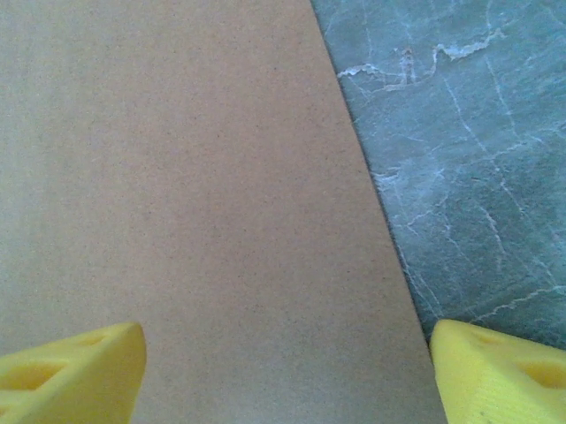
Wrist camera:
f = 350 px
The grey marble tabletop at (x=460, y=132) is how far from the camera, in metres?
About 0.090 metres

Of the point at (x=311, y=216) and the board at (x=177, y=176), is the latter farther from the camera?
Yes

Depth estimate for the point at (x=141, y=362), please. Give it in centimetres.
About 9.2 centimetres

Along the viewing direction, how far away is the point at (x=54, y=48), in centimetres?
About 17.6 centimetres

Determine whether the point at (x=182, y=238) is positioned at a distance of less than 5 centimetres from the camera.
No

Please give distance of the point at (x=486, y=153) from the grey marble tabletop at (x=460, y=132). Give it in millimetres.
About 8 millimetres

